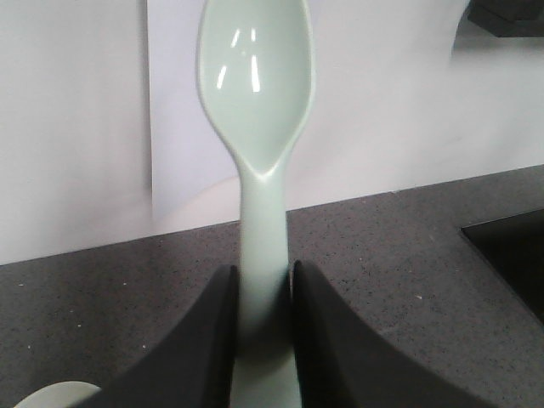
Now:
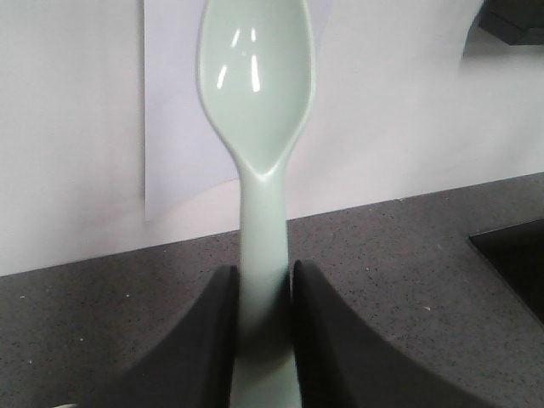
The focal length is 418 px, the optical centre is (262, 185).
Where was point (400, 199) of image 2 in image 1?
[394, 192]
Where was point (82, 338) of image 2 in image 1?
[79, 325]
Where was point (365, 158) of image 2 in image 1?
[358, 150]
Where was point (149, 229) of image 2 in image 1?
[146, 220]
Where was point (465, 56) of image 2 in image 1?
[456, 49]
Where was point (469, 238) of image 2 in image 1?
[461, 230]
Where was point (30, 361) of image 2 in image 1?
[28, 346]
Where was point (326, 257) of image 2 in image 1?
[320, 248]
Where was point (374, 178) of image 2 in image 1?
[368, 171]
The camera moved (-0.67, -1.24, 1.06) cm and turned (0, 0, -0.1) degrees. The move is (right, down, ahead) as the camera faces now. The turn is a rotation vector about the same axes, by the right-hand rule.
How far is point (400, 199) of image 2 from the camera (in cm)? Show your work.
Match in image 1: (394, 192)
Lens distortion: small
Without the rotation = (394, 192) rotated by (0, 0, 0.1) degrees = (394, 192)
Disparity in y = 192 - 199 = -7 px, too small to triangulate
Estimated depth ~ 72.1 cm
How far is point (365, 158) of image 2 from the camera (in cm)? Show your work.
Match in image 1: (358, 150)
Lens distortion: small
Without the rotation = (358, 150) rotated by (0, 0, 0.1) degrees = (358, 150)
Disparity in y = 150 - 158 = -8 px, too small to triangulate
Estimated depth ~ 61.6 cm
